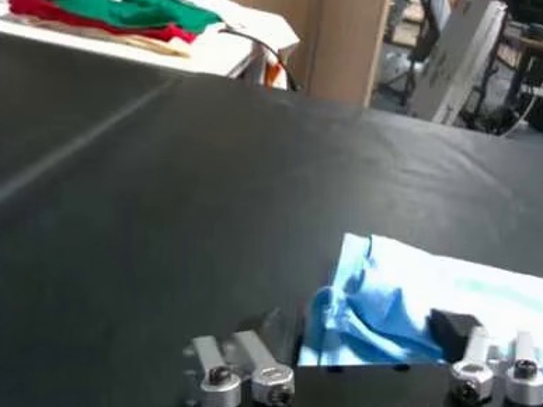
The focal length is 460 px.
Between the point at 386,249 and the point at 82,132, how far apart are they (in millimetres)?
268

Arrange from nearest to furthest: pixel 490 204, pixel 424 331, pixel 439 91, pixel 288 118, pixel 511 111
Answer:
1. pixel 424 331
2. pixel 490 204
3. pixel 288 118
4. pixel 511 111
5. pixel 439 91

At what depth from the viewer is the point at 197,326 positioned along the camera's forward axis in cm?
23.0

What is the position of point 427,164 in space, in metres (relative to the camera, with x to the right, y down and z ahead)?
(0.151, -0.038, 0.431)

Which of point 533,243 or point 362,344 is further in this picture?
point 533,243

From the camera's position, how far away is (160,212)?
12.22 inches

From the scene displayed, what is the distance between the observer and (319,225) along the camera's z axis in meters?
0.319

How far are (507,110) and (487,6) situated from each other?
1.724ft

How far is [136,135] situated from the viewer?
15.90 inches

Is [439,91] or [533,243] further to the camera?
[439,91]

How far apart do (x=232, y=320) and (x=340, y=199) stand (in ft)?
0.498

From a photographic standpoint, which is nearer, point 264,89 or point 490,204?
point 490,204

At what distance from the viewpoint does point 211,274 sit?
264 mm

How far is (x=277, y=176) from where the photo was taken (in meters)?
0.372

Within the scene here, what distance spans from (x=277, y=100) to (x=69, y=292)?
0.344 meters

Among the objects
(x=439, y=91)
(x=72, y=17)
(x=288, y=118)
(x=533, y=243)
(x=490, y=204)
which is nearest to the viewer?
(x=533, y=243)

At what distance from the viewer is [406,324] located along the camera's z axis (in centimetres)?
22.6

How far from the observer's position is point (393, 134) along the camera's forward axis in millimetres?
488

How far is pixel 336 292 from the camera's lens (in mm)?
236

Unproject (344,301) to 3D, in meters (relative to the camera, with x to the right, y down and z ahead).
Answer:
(0.037, 0.049, 0.229)

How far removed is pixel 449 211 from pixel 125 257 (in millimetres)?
244

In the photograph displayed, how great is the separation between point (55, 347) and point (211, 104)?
0.323m

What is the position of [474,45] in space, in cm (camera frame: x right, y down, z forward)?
(101.6, -79.2, 219.1)
